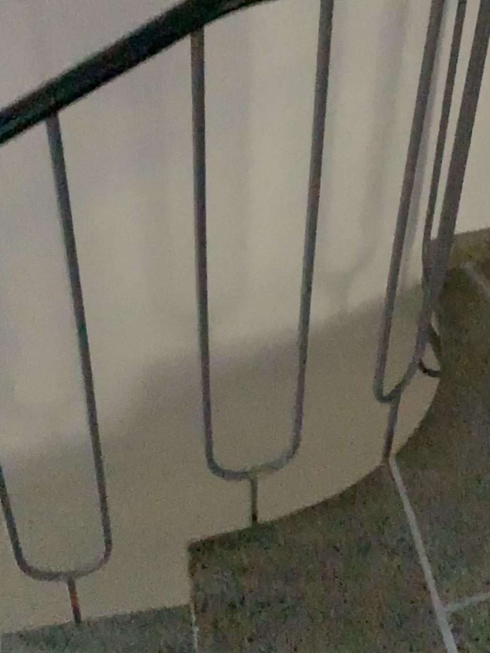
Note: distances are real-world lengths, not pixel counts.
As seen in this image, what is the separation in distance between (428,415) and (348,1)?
2.44 feet

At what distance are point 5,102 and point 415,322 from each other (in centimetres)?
87

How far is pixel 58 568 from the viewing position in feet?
6.92

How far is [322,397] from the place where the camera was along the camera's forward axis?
2186 mm

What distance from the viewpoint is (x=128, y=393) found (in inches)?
77.4

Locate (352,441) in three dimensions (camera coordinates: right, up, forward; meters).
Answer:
(0.26, -0.27, 2.25)

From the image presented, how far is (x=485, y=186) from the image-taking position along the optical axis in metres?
1.87

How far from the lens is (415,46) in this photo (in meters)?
1.59

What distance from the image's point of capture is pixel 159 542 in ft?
7.62

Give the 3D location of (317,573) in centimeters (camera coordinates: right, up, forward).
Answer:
(11, -37, 147)

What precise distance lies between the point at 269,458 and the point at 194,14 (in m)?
1.33

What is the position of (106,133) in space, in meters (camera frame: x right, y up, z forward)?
(-0.23, 0.32, 1.55)

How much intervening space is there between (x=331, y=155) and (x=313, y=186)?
0.58 m

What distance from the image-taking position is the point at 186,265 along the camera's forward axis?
1.82 m

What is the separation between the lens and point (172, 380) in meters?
2.00

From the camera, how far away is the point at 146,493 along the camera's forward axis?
2204 millimetres
